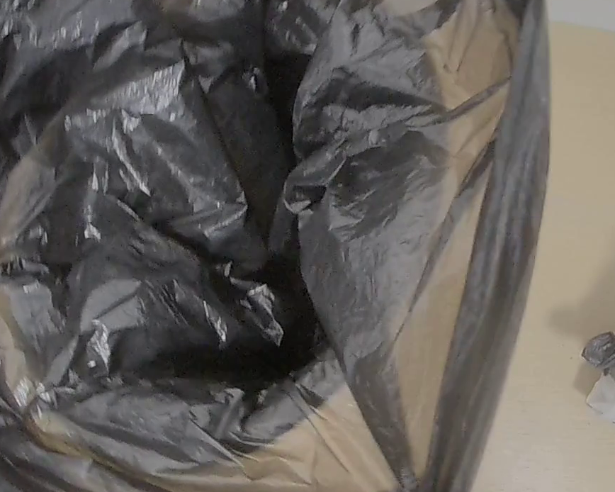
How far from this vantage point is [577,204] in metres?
0.300

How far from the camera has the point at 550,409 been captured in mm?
255

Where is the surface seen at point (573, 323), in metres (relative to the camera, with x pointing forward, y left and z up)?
(0.270, -0.239, -0.065)

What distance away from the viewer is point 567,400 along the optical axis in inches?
9.89

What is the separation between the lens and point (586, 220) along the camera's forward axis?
292 millimetres

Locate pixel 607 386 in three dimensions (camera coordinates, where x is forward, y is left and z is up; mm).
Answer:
(209, -232, -105)

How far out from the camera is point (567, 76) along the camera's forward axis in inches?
13.46

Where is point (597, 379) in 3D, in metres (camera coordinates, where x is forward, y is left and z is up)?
(0.245, -0.257, -0.115)

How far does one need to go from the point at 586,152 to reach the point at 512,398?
10.54 inches

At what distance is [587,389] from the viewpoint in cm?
24.7

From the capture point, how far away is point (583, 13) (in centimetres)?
33.2

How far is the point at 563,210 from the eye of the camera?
304mm

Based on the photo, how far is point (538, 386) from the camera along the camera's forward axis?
26.6cm
